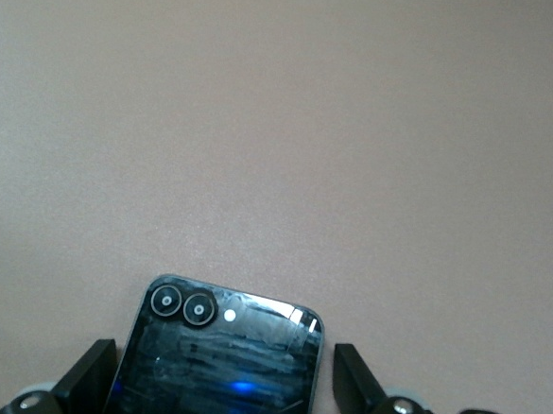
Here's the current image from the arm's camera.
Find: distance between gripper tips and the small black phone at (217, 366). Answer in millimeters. 28
